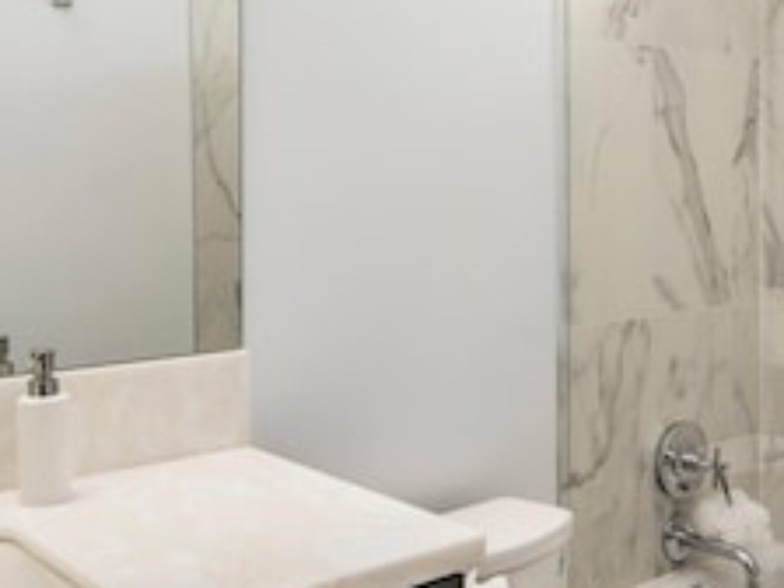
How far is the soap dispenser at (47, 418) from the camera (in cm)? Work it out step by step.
Endpoints: (38, 348), (46, 506)
Physical size: about 19.5 cm
Size in pixels = sqrt((46 - 38)^2 + (506 - 348)^2) = 158 px
Focal length: about 1110 px
Distance = focal length * physical size / size in pixels = 1110 * 19.5 / 158 = 137.0 cm
